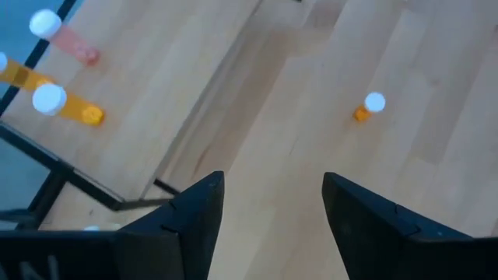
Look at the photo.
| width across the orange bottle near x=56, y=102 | 23 millimetres. |
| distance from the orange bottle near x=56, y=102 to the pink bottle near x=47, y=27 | 75 millimetres. |
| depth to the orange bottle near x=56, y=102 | 219 millimetres. |
